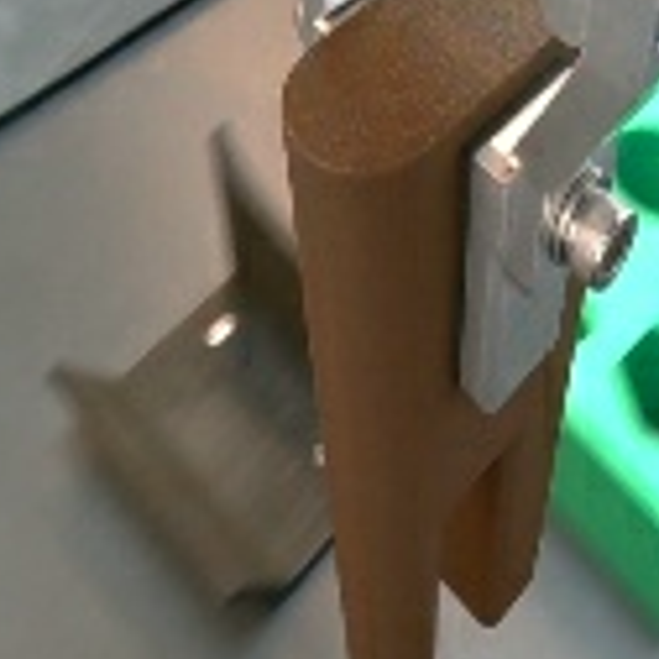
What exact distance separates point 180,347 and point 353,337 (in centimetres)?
28.8

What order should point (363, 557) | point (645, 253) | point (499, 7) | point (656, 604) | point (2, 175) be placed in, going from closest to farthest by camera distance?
1. point (499, 7)
2. point (363, 557)
3. point (656, 604)
4. point (645, 253)
5. point (2, 175)

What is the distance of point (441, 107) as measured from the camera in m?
0.114

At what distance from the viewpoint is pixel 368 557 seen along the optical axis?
16.3 centimetres

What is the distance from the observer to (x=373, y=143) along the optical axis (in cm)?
11.3

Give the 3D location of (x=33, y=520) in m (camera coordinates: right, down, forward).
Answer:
(-0.131, 0.064, 0.369)

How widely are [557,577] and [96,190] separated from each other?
298 millimetres

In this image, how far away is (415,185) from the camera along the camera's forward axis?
0.114 m

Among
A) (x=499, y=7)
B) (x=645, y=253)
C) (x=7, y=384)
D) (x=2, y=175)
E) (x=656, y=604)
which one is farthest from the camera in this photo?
(x=2, y=175)

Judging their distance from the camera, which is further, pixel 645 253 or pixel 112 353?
pixel 112 353

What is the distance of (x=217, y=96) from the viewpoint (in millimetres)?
516

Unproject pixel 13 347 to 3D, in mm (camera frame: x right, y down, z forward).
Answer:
(-156, 8, 421)

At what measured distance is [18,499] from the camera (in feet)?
1.230

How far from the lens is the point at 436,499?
158mm

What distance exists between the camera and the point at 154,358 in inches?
15.85

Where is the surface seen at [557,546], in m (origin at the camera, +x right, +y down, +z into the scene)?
(0.101, 0.072, 0.349)

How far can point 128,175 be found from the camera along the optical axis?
0.482 meters

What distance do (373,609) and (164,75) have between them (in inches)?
15.85

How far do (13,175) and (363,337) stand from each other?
1.335 ft

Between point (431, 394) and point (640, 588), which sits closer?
point (431, 394)

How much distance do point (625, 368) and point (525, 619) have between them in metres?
0.093

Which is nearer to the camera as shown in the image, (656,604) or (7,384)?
(656,604)
